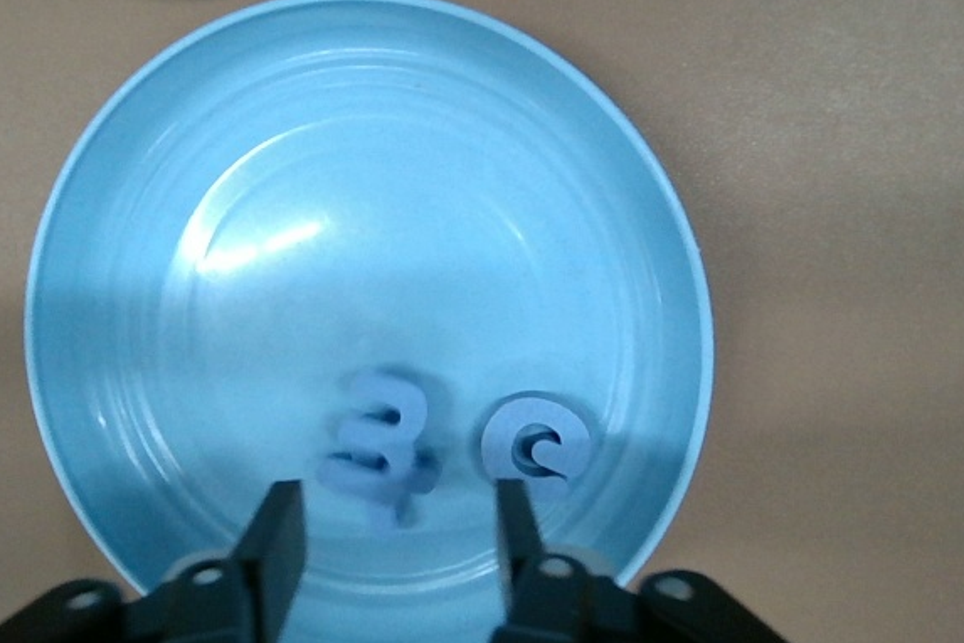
How deep is the blurred blue letter at 379,448 relative to the fingertips, in the gripper's pointing direction? I need it in mm. Answer in JSON. Answer: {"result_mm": 36}
does the gripper's pointing line pass within 20 mm of the blurred blue letter at 379,448
Answer in JSON. Answer: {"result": true}
